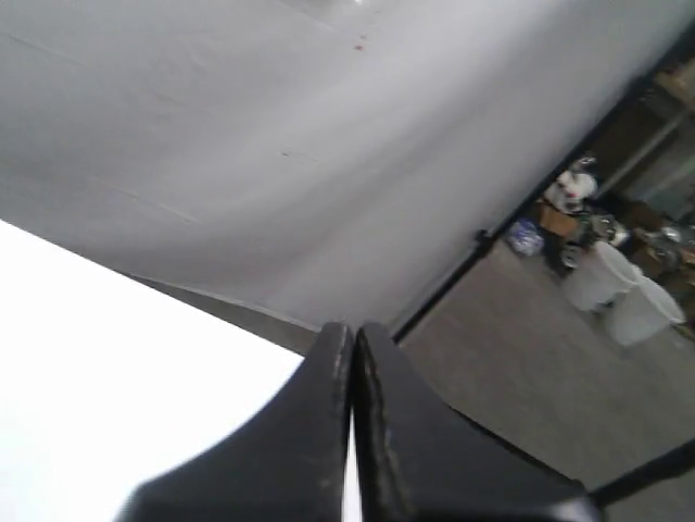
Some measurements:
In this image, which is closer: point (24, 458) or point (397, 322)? Going with point (24, 458).
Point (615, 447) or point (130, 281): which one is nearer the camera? Point (130, 281) is nearer the lens.
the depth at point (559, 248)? Around 3.25 m.
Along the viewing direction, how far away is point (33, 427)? It's 0.40 m away.
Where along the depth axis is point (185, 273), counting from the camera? Approximately 1.26 m.
